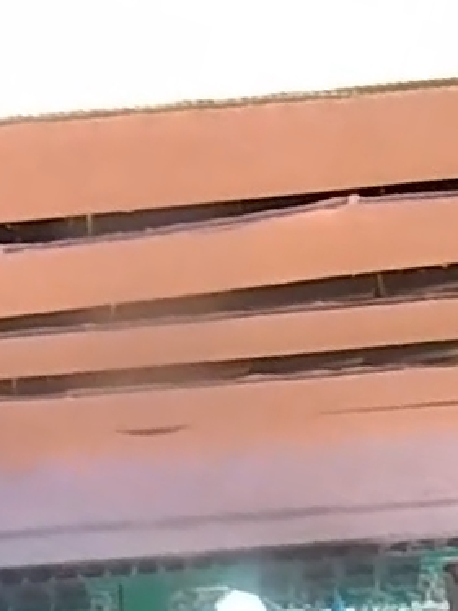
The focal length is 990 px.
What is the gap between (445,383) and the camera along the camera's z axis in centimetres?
31.2

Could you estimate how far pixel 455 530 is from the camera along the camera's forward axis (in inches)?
13.42

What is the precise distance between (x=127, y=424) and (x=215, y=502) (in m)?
0.05

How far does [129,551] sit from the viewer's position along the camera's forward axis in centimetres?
34.4

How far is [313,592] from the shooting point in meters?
0.33

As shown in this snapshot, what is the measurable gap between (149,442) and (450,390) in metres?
0.10

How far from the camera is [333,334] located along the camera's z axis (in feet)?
0.94

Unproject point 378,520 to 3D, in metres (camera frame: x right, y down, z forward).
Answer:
(0.052, 0.075, 0.343)

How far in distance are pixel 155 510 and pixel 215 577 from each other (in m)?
0.03

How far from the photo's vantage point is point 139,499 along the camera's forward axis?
33.4cm

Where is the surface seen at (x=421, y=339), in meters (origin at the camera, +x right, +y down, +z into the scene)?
(0.056, 0.010, 0.288)

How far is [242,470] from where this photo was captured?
33.4 centimetres

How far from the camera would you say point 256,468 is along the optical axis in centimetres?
33.4

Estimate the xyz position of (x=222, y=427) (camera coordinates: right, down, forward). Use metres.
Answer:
(-0.002, 0.040, 0.326)

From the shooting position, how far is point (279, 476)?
1.102ft

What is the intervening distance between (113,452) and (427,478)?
10.7cm
